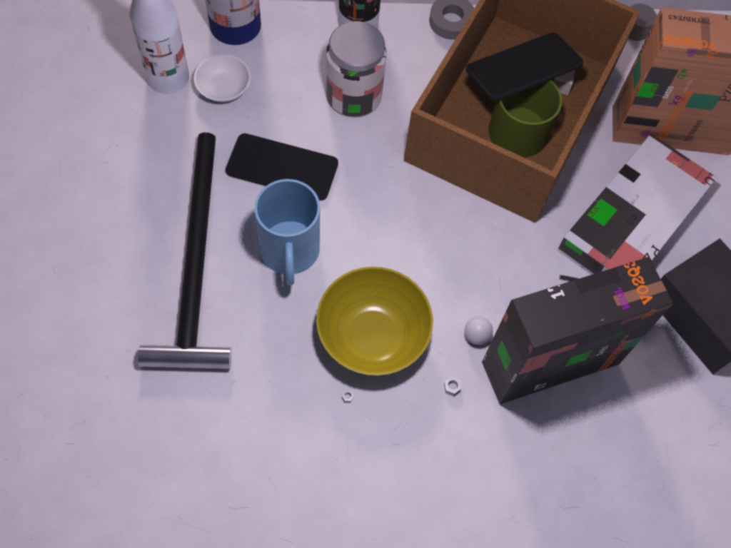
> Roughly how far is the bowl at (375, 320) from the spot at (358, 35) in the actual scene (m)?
Around 0.38 m
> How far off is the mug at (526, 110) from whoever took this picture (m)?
Around 1.33 m
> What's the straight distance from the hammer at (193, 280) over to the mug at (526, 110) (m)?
Around 0.53 m
